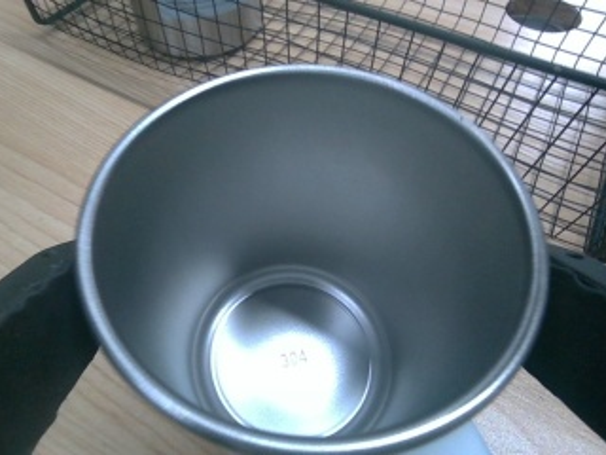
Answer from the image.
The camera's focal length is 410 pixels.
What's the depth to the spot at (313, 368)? 0.118 m
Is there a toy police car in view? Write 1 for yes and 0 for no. 0
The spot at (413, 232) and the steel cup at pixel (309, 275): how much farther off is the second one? 0.033 m
